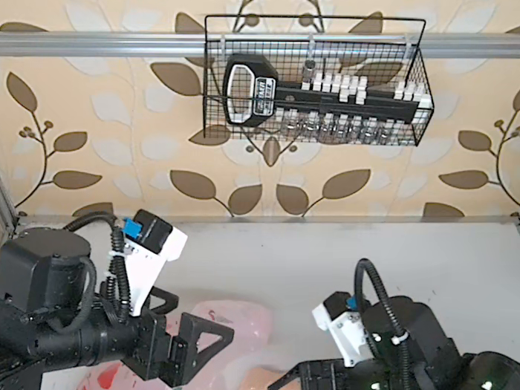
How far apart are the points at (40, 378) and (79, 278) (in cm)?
8.2
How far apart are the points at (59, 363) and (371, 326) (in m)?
0.30
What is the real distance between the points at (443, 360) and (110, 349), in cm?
32.6
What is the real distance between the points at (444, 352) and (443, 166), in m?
0.70
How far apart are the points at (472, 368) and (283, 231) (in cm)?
73.8
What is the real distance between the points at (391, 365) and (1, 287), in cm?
37.8
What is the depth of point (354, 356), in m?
0.65
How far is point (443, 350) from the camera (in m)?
0.55
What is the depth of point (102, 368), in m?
0.49
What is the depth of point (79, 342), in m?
0.46
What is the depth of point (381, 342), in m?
0.55
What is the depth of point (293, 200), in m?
1.22
